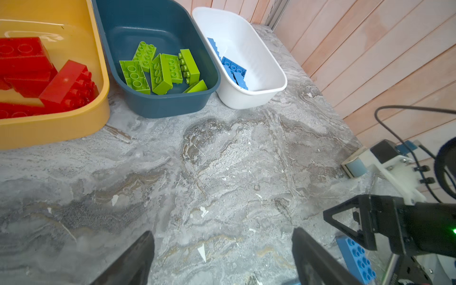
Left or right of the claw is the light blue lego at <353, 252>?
right
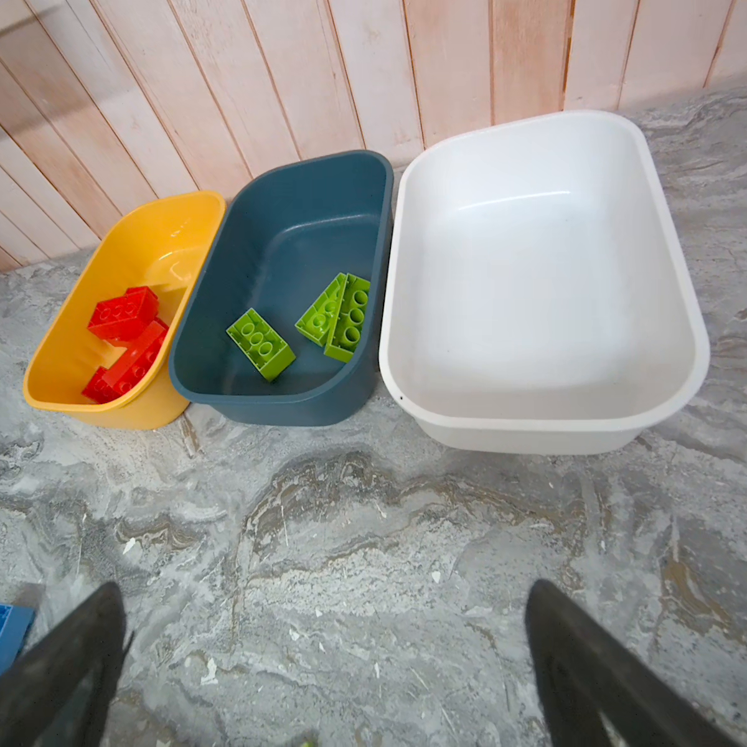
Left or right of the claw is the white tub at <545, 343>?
right
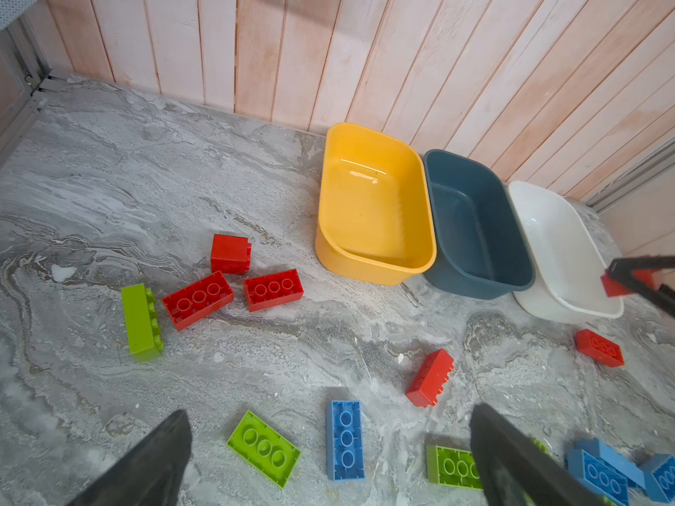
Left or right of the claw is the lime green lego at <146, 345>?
left
